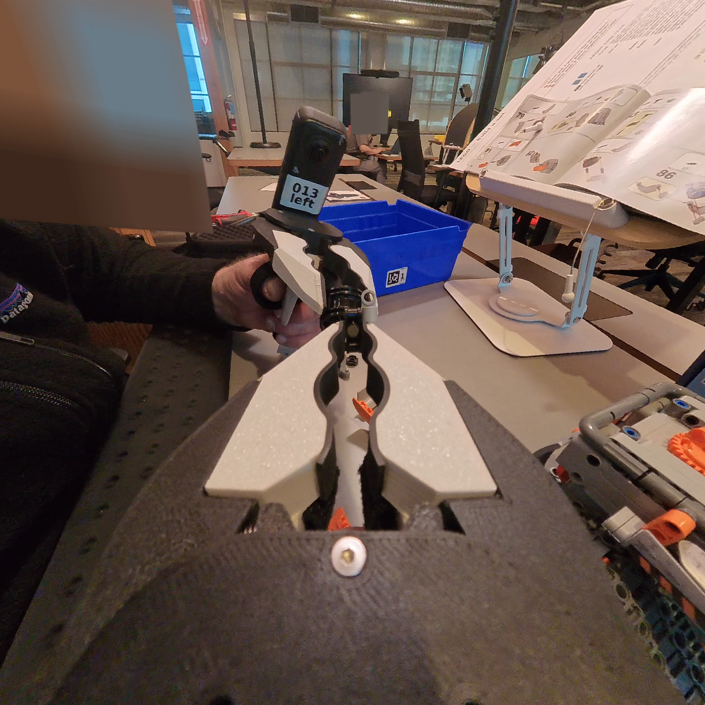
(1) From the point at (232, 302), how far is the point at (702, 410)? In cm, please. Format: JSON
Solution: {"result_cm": 36.4}
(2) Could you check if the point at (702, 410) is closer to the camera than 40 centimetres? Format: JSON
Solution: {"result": true}
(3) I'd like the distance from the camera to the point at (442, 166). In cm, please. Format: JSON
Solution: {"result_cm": 252.7}
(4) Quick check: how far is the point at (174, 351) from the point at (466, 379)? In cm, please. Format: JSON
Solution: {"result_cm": 34.1}
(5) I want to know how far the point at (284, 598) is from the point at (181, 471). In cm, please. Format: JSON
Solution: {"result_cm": 3.7}
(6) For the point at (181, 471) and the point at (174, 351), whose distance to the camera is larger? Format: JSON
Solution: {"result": "point at (174, 351)"}
